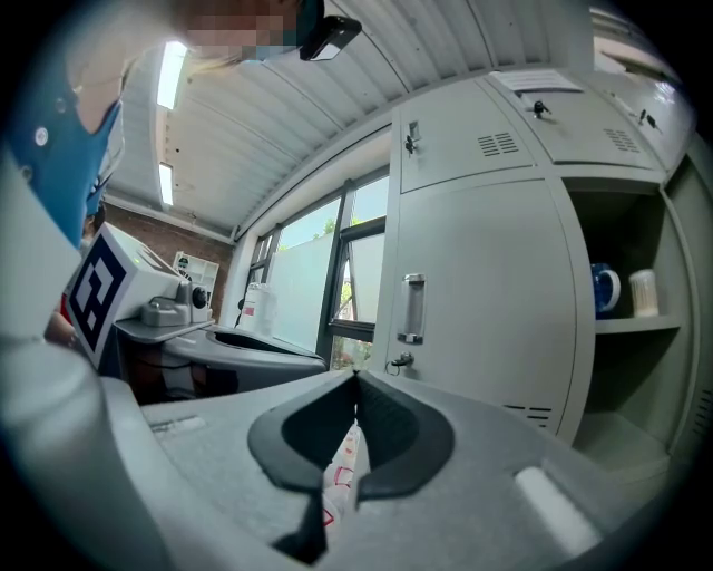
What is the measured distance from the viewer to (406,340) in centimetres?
24.3

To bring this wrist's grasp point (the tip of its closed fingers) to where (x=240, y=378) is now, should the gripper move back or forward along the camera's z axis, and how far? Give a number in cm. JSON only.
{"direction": "back", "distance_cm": 2.8}

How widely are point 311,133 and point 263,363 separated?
218.0 cm

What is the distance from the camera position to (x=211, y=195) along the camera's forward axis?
2301 mm

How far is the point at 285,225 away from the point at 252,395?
3.16 metres

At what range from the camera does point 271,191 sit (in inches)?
92.34

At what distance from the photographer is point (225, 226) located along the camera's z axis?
3413 mm

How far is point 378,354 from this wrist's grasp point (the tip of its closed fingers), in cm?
17.8

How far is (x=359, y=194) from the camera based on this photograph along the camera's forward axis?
66.46 inches

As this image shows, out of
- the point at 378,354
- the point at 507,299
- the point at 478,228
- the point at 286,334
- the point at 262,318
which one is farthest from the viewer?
the point at 286,334

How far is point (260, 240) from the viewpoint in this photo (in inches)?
132.67

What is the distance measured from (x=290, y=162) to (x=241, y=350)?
8.184 ft

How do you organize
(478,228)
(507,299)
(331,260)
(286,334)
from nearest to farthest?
(507,299)
(478,228)
(331,260)
(286,334)

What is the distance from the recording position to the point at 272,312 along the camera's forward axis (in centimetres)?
119.2

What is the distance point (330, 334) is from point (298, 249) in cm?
132.9

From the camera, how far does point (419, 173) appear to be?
0.30 m

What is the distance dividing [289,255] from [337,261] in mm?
1167

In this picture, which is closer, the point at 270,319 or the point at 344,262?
the point at 270,319

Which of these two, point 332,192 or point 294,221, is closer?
point 332,192

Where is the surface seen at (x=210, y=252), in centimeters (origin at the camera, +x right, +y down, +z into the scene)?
(-357.2, -78.7, 325.8)

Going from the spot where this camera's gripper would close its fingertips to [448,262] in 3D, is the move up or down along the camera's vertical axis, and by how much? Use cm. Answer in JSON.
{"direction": "up", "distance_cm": 8.7}

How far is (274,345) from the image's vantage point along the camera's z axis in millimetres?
121

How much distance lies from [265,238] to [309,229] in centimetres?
169.2

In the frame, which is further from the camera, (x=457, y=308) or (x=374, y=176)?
(x=374, y=176)

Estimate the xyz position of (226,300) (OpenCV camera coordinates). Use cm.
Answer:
(-295.1, 34.6, 321.9)

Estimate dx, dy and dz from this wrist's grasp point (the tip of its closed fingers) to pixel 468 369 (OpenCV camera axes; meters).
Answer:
(0.150, 0.057, 0.076)

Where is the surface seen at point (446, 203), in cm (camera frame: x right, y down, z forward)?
(15.2, -14.1, 25.4)
